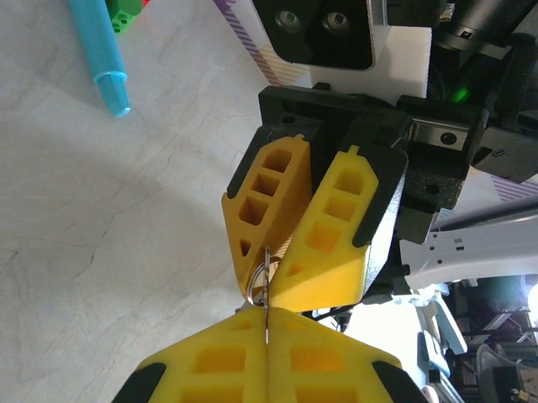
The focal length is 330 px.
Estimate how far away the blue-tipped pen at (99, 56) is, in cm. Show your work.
Actual span ≈ 3.3 cm
Edges: (87, 61), (119, 50)
Span in pixels = √((119 − 87)² + (61 − 50)²) = 34 px
Depth = focal length × actual span ÷ span in pixels = 330 × 3.3 ÷ 34 = 32.0 cm
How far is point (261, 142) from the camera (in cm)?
13.9
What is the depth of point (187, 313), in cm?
33.5
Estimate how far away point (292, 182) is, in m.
0.127
